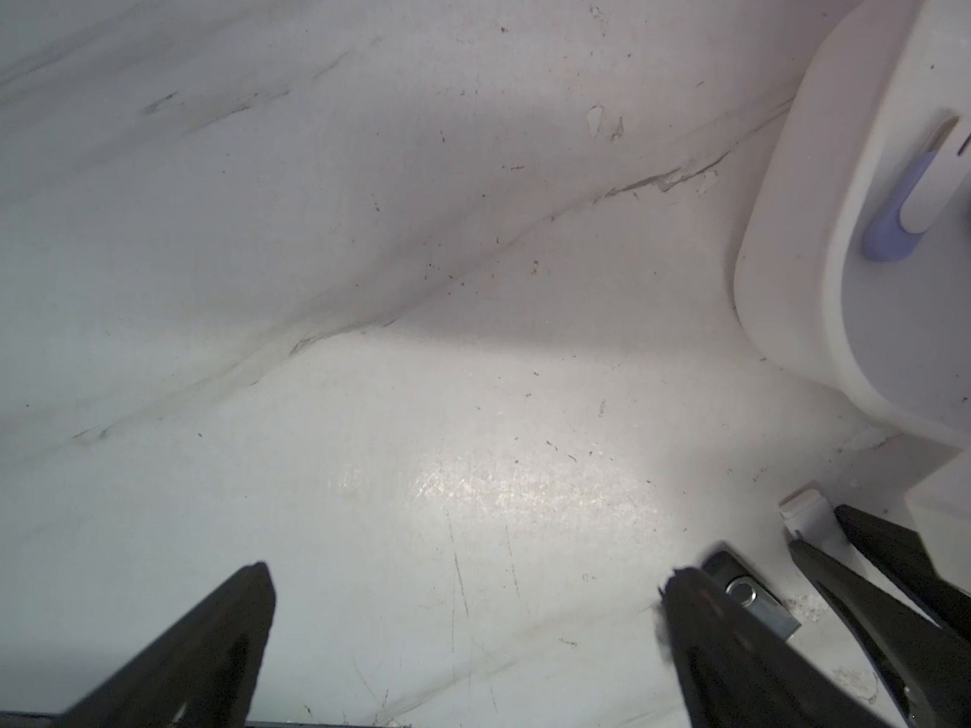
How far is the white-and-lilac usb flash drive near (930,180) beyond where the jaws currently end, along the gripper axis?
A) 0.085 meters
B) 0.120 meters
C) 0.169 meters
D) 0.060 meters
B) 0.120 meters
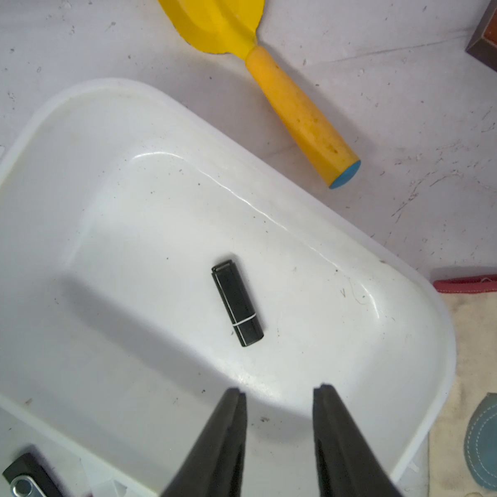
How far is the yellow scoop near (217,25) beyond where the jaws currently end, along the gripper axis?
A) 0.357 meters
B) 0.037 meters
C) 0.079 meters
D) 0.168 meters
D) 0.168 meters
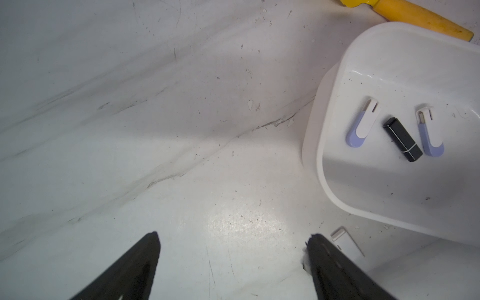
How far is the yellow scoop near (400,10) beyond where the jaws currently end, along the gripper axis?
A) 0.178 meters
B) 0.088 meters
A) 0.178 meters
